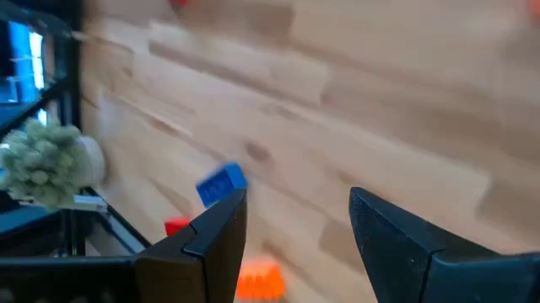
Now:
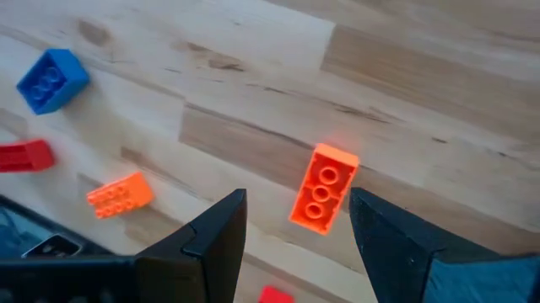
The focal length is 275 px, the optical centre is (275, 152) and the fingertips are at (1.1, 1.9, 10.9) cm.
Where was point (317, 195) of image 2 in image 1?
out of view
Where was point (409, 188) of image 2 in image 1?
out of view
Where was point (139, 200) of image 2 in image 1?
[276, 292]
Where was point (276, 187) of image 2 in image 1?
out of view
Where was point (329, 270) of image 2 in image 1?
out of view
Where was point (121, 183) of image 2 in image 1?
[260, 272]
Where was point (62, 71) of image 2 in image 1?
[231, 180]
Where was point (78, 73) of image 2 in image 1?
[240, 181]
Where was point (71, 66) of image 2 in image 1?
[236, 176]
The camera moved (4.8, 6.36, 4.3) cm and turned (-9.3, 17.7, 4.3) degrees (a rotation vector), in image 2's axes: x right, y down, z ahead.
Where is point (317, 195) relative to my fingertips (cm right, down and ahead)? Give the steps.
Same point in image 1: out of view, so can't triangulate
Depth ≈ 20.9 cm
Right of the camera = (x − centre x) × depth ÷ focal length = (317 − 275) × 20.9 ÷ 275 = 3.2 cm
Down from the camera = (y − centre y) × depth ÷ focal length = (195 − 152) × 20.9 ÷ 275 = 3.3 cm
Offset = (right, down, depth) − fingertips = (3.2, 3.3, 20.9) − (1.1, 1.9, 10.9) = (2.1, 1.4, 10.0) cm
If I closed now, would that point be between the fingertips? no
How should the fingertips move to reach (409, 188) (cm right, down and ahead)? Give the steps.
Same point in image 1: out of view, so can't triangulate
Depth ≈ 21.0 cm
Right of the camera = (x − centre x) × depth ÷ focal length = (409 − 275) × 21.0 ÷ 275 = 10.2 cm
Down from the camera = (y − centre y) × depth ÷ focal length = (188 − 152) × 21.0 ÷ 275 = 2.7 cm
Offset = (right, down, depth) − fingertips = (10.2, 2.7, 21.0) − (1.1, 1.9, 10.9) = (9.1, 0.8, 10.1) cm
If I closed now, would that point be between the fingertips? no
